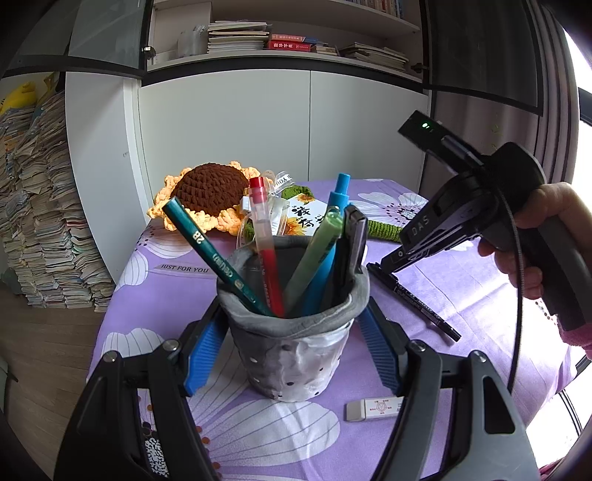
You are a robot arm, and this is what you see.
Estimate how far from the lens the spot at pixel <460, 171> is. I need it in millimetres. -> About 117mm.
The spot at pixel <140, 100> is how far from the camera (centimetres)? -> 43.6cm from the camera.
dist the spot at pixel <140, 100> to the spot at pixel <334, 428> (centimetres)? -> Around 77.9cm, point to point.
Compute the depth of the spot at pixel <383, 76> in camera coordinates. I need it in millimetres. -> It's roughly 615mm from the lens.
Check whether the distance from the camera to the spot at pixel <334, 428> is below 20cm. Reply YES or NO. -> YES
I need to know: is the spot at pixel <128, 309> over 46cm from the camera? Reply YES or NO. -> NO
